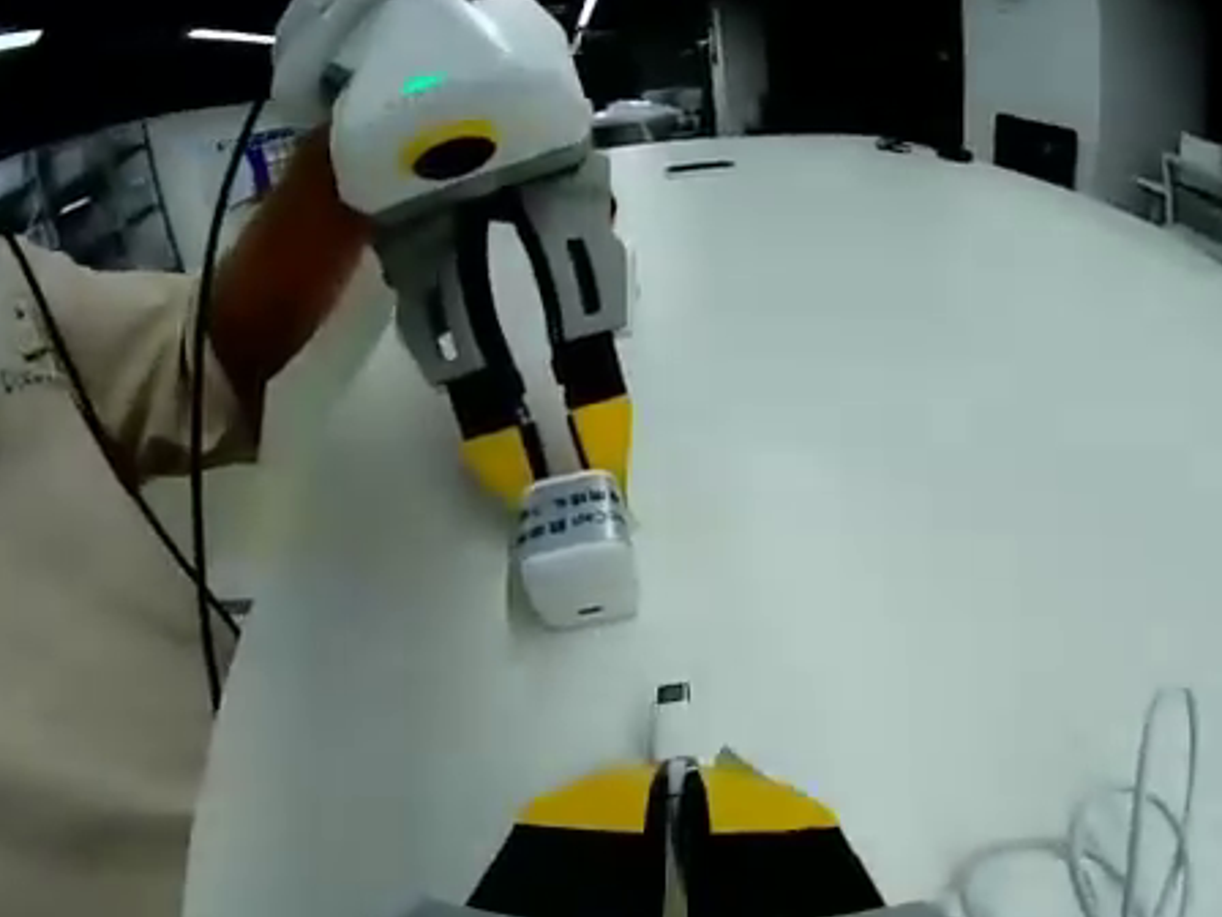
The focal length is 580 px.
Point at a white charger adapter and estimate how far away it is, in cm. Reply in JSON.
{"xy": [571, 541], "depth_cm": 16.7}
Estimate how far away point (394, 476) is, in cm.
25.8
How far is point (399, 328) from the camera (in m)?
0.180
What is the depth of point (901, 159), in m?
1.062
